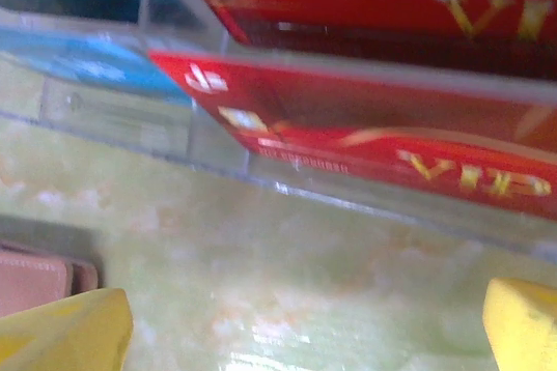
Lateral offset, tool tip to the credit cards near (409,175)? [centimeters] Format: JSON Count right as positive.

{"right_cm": 2.5}

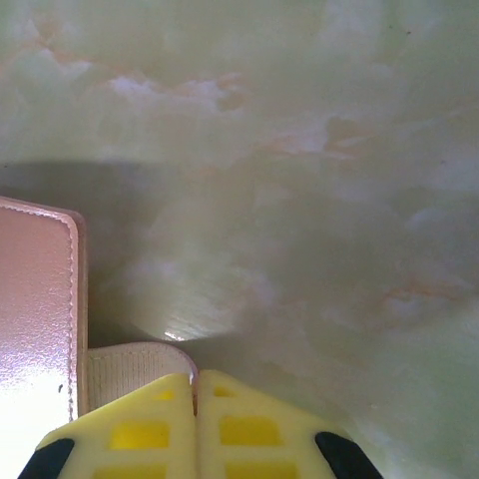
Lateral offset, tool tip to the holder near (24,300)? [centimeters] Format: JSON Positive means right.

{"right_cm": -5.0}

